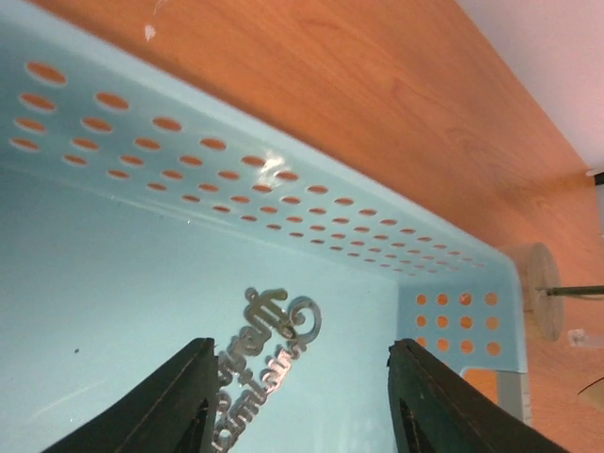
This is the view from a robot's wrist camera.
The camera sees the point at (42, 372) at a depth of 0.133 meters.
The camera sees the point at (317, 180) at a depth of 0.138 meters.
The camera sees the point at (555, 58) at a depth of 0.544 meters.
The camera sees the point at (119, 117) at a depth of 0.108 meters.
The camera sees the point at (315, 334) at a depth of 0.221 meters.
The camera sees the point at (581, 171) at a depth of 0.722 meters.
